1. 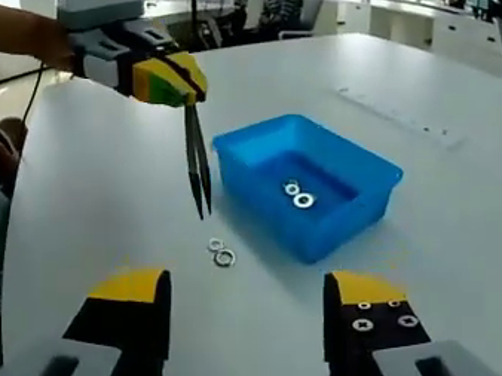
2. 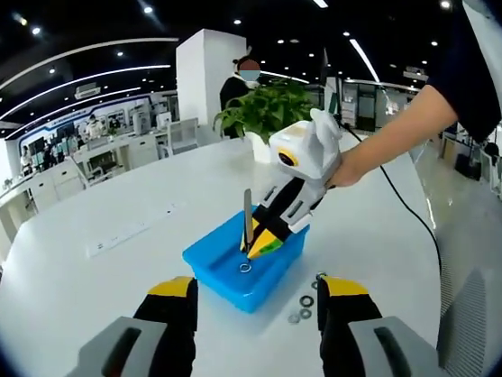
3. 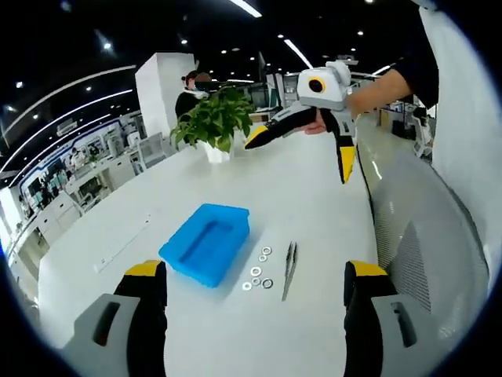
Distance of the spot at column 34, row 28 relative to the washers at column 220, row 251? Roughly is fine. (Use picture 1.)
approx. 28 cm
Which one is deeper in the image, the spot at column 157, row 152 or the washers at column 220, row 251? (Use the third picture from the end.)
the spot at column 157, row 152
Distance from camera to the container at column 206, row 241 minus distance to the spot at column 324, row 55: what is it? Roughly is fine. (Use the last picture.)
approx. -330 cm
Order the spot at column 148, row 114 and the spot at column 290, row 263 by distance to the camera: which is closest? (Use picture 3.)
the spot at column 290, row 263
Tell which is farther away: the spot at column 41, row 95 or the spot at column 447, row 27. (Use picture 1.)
the spot at column 447, row 27
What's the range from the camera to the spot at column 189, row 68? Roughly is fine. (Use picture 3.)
approx. 270 cm
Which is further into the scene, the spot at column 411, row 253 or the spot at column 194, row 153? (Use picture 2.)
the spot at column 194, row 153
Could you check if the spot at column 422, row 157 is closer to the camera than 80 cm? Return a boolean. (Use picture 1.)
true
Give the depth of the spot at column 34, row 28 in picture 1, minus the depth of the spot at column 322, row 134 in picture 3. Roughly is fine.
-77 cm
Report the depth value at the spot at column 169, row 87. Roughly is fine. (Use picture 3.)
approx. 245 cm
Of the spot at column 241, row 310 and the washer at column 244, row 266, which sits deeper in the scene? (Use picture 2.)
the washer at column 244, row 266
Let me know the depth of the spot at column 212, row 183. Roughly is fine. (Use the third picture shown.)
approx. 58 cm
